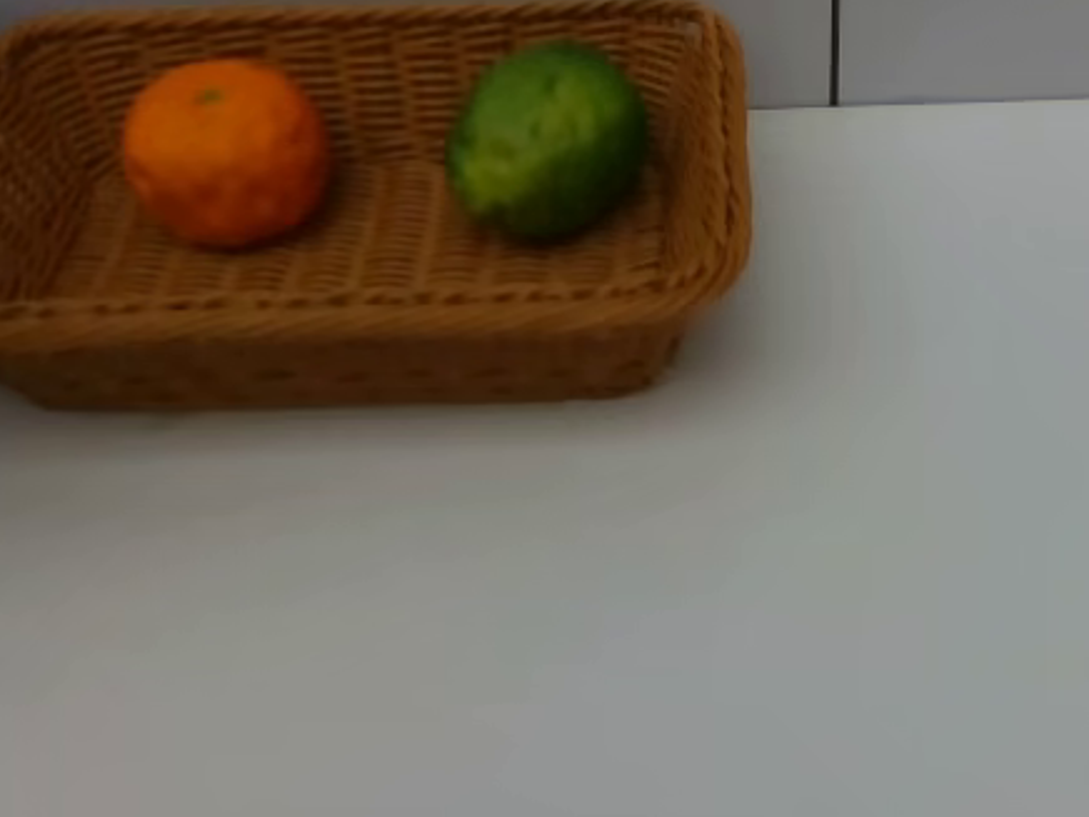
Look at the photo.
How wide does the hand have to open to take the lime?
roughly 6.8 cm
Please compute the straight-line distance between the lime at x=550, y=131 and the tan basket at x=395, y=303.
roughly 10.8 cm
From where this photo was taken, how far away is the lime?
roughly 55.9 cm
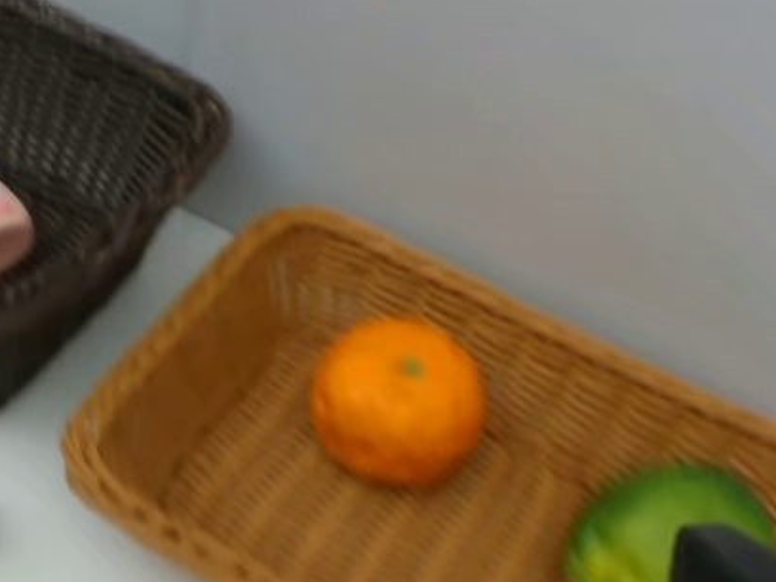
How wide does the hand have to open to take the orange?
roughly 7.4 cm
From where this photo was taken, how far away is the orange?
roughly 48.3 cm
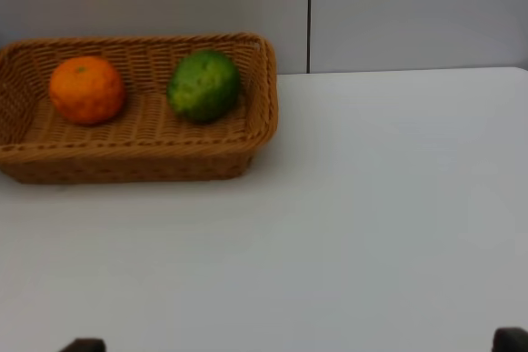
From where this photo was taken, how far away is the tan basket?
roughly 49.1 cm
